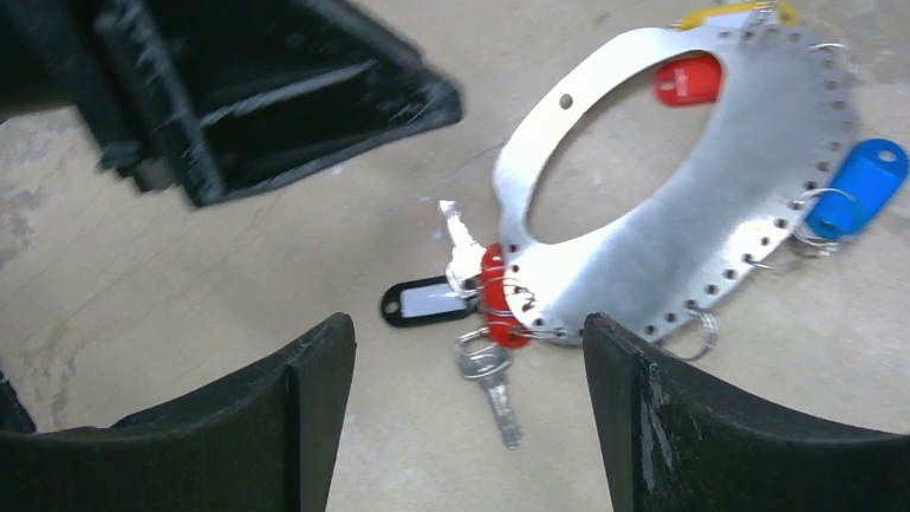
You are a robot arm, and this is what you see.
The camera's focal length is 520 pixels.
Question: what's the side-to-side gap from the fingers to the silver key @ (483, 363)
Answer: 6mm right

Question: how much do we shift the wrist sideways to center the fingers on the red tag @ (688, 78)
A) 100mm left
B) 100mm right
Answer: B) 100mm right

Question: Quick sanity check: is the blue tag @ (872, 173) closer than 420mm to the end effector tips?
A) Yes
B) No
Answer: A) Yes

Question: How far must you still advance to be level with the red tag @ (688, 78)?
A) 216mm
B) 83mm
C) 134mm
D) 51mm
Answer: C) 134mm

